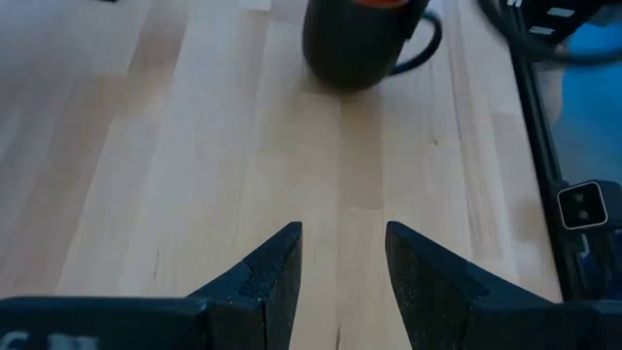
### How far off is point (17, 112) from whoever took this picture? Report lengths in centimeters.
Its depth is about 30.4 centimeters.

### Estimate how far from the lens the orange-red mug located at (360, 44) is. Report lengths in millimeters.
Its depth is about 288 millimeters.

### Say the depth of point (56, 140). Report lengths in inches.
11.8 inches from the camera.

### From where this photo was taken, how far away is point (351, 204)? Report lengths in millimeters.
Estimated at 316 millimeters.

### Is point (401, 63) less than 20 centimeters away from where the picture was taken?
no

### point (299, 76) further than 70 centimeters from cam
no

